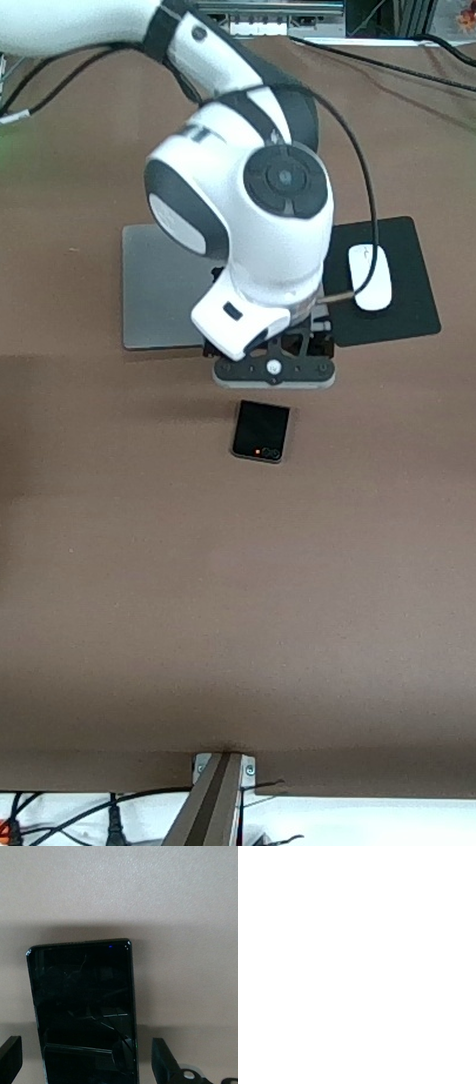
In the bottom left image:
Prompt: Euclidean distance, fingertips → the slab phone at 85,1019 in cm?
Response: Around 3.3 cm to the slab phone at 85,1019.

